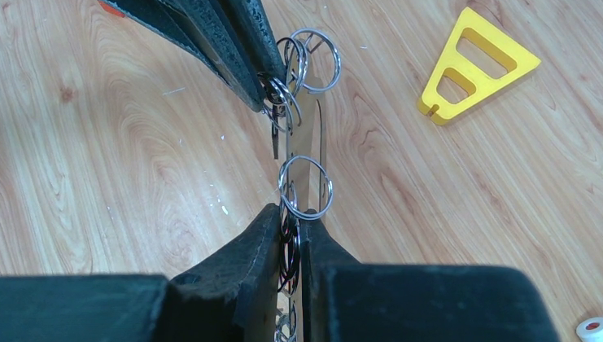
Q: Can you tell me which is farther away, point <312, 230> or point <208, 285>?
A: In this photo, of point <312, 230> and point <208, 285>, the more distant one is point <312, 230>.
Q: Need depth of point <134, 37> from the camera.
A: The distance from the camera to point <134, 37> is 365 mm.
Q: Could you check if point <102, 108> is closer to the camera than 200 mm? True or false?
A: false
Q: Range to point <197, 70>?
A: In camera coordinates, point <197, 70> has a depth of 356 mm.
